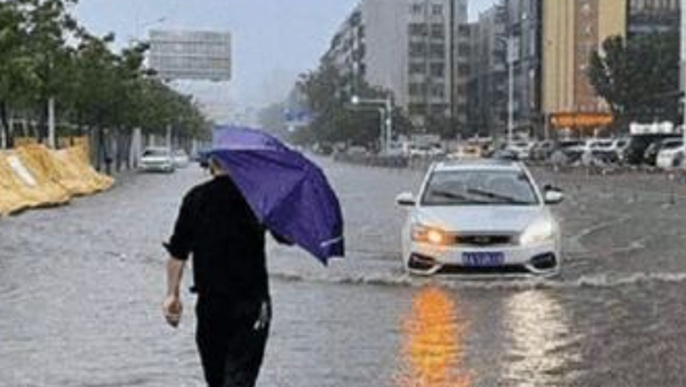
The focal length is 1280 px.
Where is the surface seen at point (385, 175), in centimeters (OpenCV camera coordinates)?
(207, -85, 6194)

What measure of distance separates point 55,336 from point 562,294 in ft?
17.9

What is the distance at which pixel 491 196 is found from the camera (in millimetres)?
15498

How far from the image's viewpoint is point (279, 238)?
6.79 m

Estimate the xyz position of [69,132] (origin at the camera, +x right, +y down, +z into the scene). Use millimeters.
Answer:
(-14108, -3177, 67129)

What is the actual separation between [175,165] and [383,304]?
68.2 m

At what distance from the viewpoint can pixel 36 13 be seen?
49.1 m

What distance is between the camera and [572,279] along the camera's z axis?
1512cm

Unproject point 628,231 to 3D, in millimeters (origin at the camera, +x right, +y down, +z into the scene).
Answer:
(5225, 705, 23218)

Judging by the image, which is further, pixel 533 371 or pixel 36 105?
pixel 36 105

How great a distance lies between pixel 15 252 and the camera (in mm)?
19824

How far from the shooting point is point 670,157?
189ft

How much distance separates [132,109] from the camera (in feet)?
233

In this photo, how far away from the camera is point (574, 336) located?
10887 millimetres

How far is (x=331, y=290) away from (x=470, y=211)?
186 centimetres

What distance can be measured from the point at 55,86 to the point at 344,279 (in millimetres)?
35164

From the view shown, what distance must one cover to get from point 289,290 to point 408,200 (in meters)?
1.94

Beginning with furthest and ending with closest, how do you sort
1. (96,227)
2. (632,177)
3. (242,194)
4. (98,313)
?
1. (632,177)
2. (96,227)
3. (98,313)
4. (242,194)

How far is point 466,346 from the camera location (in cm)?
1041

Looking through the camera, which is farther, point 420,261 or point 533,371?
point 420,261

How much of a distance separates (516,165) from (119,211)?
16.6 meters

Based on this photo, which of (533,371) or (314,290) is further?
(314,290)

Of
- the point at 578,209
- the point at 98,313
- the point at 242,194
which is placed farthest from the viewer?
the point at 578,209
